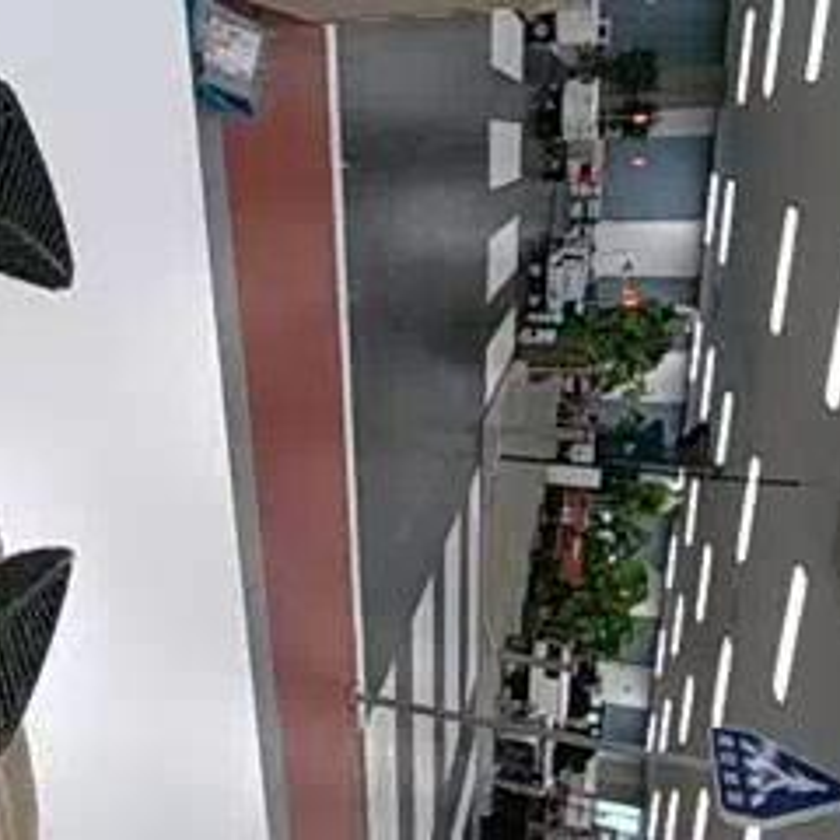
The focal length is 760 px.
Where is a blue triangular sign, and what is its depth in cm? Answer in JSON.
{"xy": [775, 792], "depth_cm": 277.6}
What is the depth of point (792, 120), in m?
7.776
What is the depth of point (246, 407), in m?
2.321
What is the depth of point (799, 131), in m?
7.421
